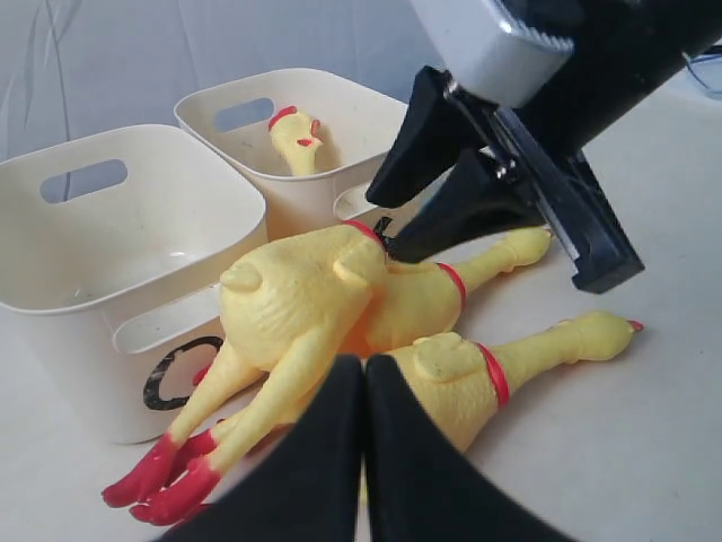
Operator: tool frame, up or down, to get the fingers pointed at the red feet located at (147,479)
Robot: down
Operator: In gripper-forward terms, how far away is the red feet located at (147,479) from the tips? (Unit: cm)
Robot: 13.4
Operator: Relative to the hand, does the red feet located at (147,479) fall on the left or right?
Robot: left
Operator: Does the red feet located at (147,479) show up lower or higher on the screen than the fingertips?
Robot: lower
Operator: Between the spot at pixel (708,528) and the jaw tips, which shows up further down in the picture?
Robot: the spot at pixel (708,528)
